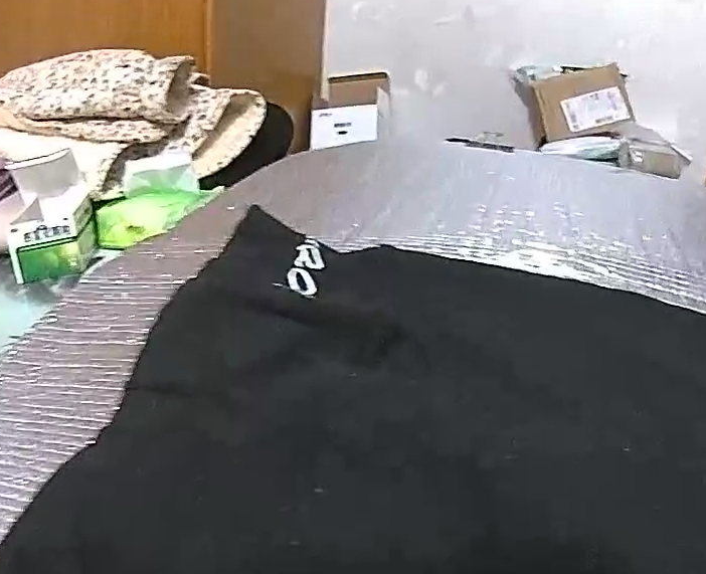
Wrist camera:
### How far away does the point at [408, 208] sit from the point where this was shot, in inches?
Roughly 16.0 inches

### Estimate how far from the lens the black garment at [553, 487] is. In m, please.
Roughly 0.158 meters

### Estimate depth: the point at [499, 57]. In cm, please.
Roughly 136.0 centimeters

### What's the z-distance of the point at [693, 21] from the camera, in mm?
Roughly 1169 millimeters

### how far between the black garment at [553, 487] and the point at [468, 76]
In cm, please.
Roughly 138.0 centimeters

